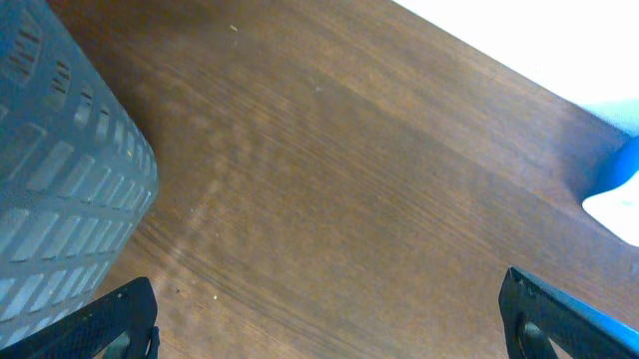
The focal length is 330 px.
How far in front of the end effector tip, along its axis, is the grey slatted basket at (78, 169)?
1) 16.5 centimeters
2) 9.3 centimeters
2

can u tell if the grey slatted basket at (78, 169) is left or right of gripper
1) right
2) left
2

